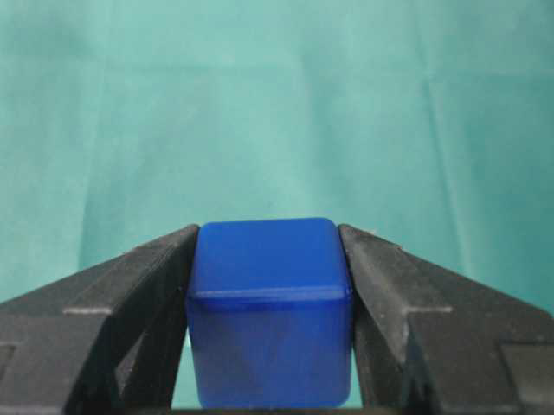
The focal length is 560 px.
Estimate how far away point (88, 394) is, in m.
0.081
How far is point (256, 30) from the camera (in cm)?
42.7
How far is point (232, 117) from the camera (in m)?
0.396
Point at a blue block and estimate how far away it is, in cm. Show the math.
Pixel: (270, 294)
Endpoints: (187, 313), (351, 313)
Span in pixels = 351 - 187 = 164 px
True span ≈ 3.6 cm
Depth = focal length * true span / span in pixels = 560 * 3.6 / 164 = 12.3 cm
